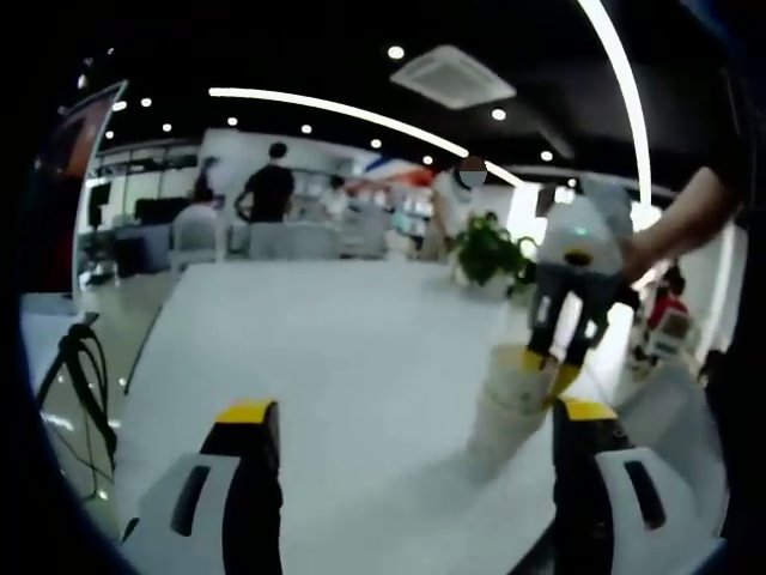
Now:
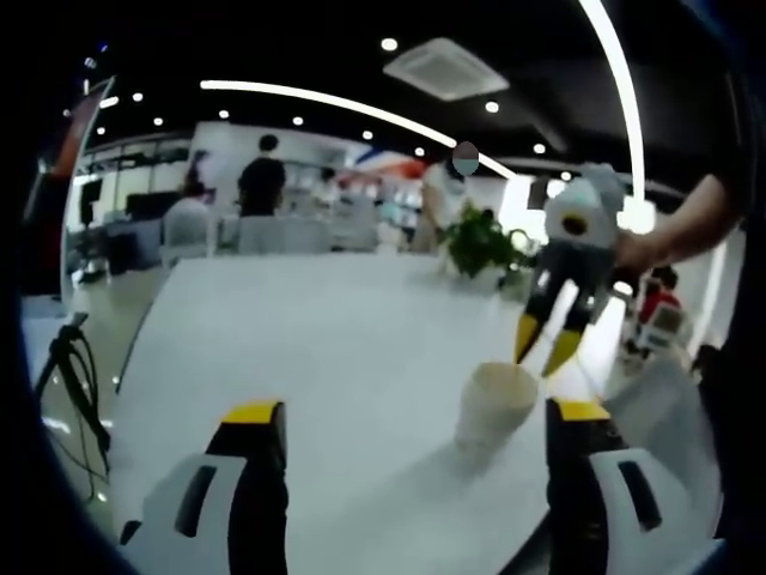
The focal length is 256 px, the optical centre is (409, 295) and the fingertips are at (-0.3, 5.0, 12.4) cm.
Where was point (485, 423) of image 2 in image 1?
[498, 429]
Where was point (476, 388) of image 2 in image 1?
[490, 391]
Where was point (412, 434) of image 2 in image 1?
[423, 438]
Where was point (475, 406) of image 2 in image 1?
[489, 410]
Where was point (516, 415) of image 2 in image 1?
[528, 423]
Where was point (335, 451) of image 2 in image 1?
[342, 452]
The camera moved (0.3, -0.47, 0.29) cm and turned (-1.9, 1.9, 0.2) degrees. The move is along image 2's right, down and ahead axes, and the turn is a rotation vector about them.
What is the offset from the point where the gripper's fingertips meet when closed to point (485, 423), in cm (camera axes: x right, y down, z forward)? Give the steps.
Same point in image 1: (498, 429)
Lens distortion: too large to triangulate
Depth ≈ 21.0 cm
Right of the camera ≈ 7.1 cm
Down from the camera ≈ 12.0 cm
From the fingertips = (right, down, depth) - fingertips = (7.1, 12.0, 21.0) - (-0.3, 5.0, 12.4) = (7.4, 7.0, 8.6) cm
Would the fingertips close on that exact spot? no
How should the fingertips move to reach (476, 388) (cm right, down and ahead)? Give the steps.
Same point in image 1: (490, 391)
Lens distortion: small
Without the rotation = (490, 391) rotated by (1.9, -1.9, -0.2) degrees = (480, 380)
Shift in y = 380 - 388 = -8 px, too small to triangulate
Depth ≈ 22.0 cm
Right of the camera ≈ 6.2 cm
Down from the camera ≈ 8.6 cm
From the fingertips = (right, down, depth) - fingertips = (6.2, 8.6, 22.0) - (-0.3, 5.0, 12.4) = (6.5, 3.6, 9.6) cm
Would the fingertips close on that exact spot? no
